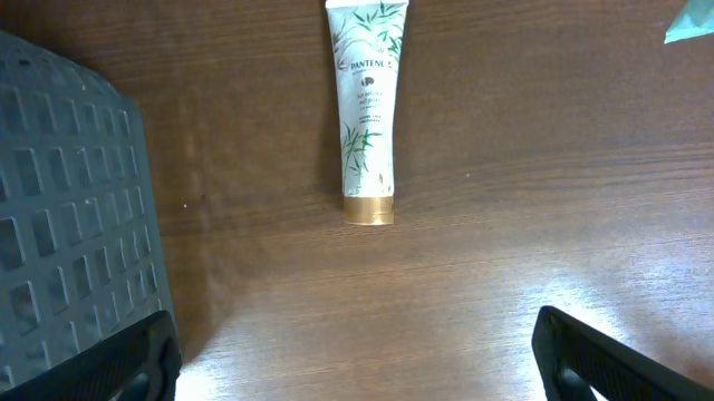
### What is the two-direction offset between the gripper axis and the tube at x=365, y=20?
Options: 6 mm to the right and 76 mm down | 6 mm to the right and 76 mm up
6 mm to the right and 76 mm up

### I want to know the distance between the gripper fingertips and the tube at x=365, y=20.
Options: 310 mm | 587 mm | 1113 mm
310 mm

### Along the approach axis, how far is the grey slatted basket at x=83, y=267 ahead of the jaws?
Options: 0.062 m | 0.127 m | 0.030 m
0.127 m

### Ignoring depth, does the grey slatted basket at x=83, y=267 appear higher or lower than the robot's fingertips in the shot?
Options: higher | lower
higher

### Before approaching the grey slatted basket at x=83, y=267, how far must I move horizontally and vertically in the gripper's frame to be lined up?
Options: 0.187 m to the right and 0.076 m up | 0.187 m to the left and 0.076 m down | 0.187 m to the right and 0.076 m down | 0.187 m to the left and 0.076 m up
0.187 m to the left and 0.076 m down

